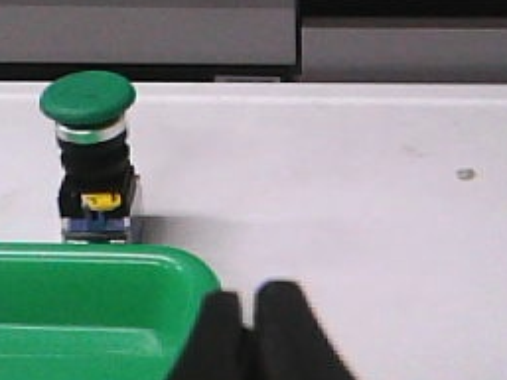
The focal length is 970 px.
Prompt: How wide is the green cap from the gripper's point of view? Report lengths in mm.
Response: 38

